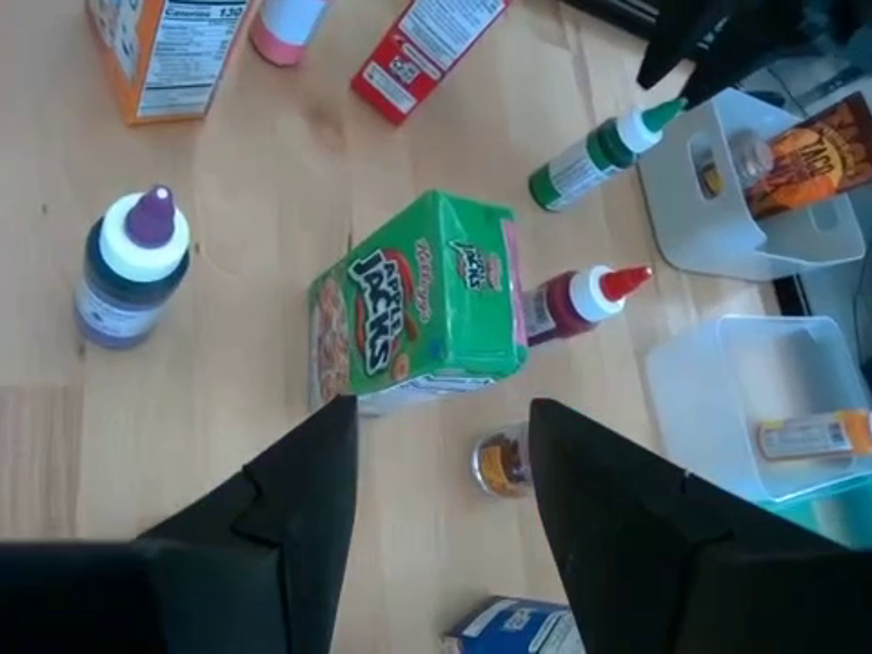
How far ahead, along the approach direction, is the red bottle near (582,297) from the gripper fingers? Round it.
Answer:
0.20 m
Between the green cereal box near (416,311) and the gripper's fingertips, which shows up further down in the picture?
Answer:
the gripper's fingertips
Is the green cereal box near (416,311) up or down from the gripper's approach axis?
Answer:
down
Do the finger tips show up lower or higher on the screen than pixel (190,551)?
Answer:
higher
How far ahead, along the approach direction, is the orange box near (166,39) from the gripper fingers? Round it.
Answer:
0.18 m
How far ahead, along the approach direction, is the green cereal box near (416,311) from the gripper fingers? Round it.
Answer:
0.12 m
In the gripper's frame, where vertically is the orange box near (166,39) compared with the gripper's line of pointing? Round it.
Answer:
0.08 m up
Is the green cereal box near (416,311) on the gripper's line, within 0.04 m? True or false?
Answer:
true
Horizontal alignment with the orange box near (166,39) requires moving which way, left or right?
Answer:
left
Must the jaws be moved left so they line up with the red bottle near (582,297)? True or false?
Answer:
false
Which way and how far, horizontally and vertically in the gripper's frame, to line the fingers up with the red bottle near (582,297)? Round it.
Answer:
0.09 m right and 0.04 m down
